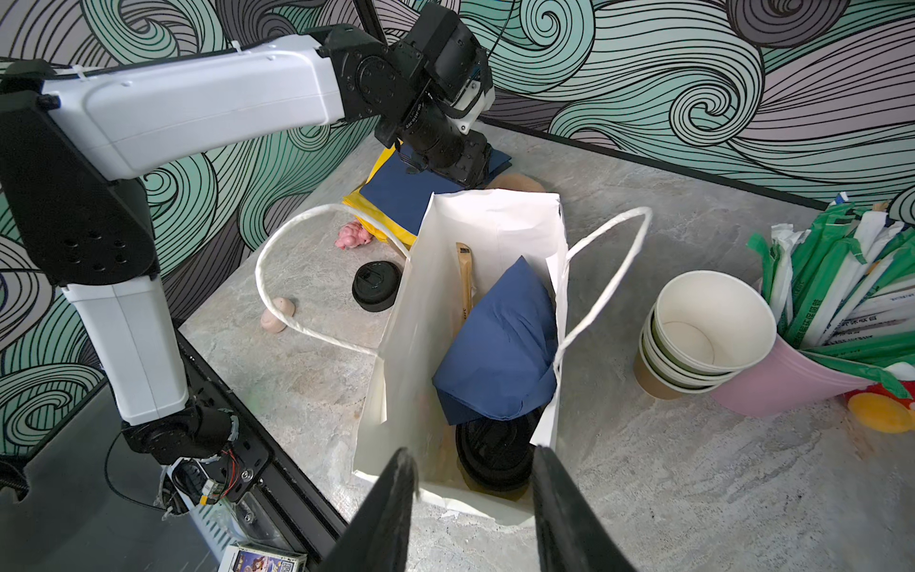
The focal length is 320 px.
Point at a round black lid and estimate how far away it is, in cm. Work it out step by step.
Location: (376, 282)
Endpoints: (368, 310), (382, 261)
Span in the image = sqrt((382 - 368)**2 + (310 - 261)**2) = 51 px
Actual span ~ 8.5 cm
Depth = focal length * actual span / span in the image = 320 * 8.5 / 51 = 53.3 cm
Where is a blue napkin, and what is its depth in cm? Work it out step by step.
Location: (493, 380)
Endpoints: (462, 326), (556, 382)
Span in the image = sqrt((556 - 462)**2 + (382 - 326)**2) = 109 px
Actual span ~ 9.1 cm
Depth = focal length * actual span / span in the image = 320 * 9.1 / 109 = 26.7 cm
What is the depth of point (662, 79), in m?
0.527
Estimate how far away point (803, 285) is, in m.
0.303
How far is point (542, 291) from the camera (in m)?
0.300
